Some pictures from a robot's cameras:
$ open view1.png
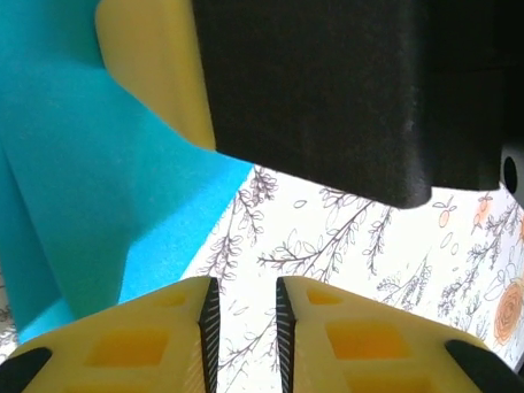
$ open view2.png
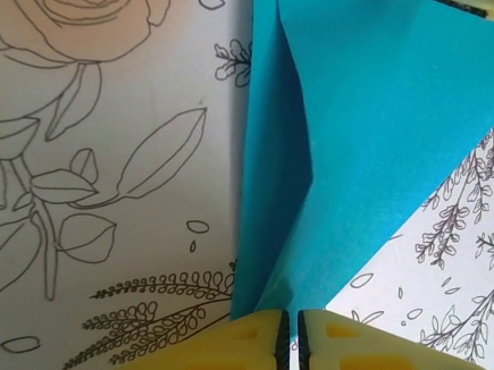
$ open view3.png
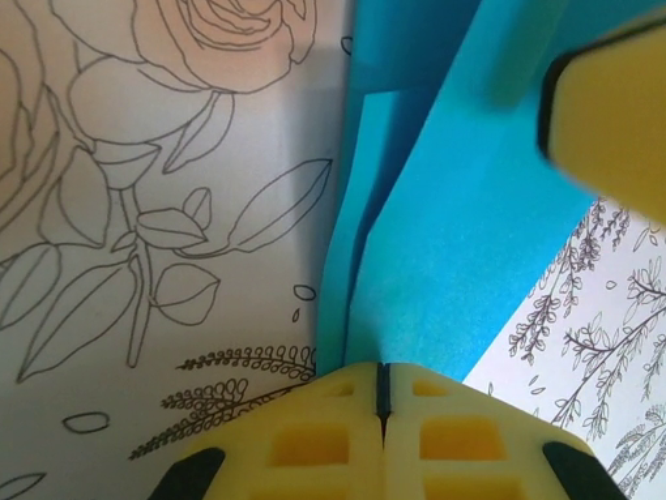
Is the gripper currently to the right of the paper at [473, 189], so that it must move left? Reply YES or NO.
NO
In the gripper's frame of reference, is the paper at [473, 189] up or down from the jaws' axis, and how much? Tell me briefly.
A correction of 32 millimetres up.
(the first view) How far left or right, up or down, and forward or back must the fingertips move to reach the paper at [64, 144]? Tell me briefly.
40 millimetres left, 27 millimetres up and 17 millimetres forward to get there.
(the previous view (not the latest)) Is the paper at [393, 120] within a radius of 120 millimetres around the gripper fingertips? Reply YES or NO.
YES
